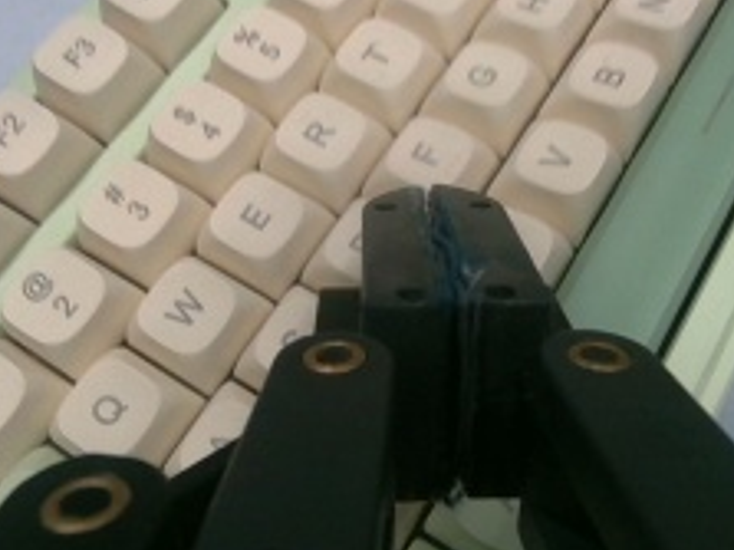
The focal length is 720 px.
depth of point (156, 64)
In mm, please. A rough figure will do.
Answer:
136 mm
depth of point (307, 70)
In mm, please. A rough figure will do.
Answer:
131 mm
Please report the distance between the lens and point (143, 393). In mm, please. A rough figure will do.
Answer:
108 mm
